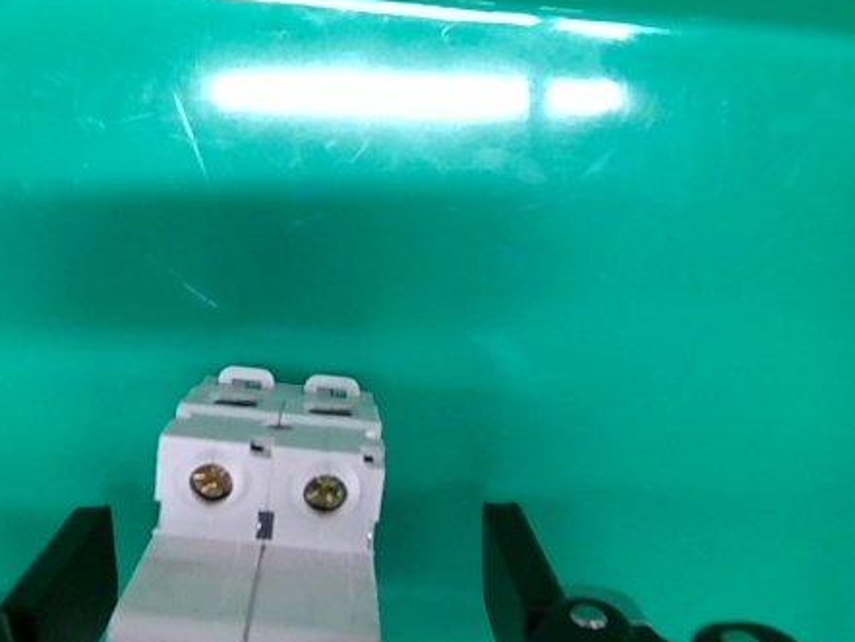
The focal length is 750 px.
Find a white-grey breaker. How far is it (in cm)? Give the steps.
Location: (262, 554)
Opposite edges: (149, 540), (373, 545)
Size in pixels = sqrt((373 - 149)^2 + (545 - 540)^2) = 224 px
Actual size: about 3.5 cm
Depth = focal length * actual size / size in pixels = 750 * 3.5 / 224 = 11.7 cm
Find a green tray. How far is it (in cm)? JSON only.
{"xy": [343, 176], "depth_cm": 15.3}
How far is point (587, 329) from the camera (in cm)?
15.7
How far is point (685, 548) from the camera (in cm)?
16.3
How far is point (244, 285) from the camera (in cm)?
15.5
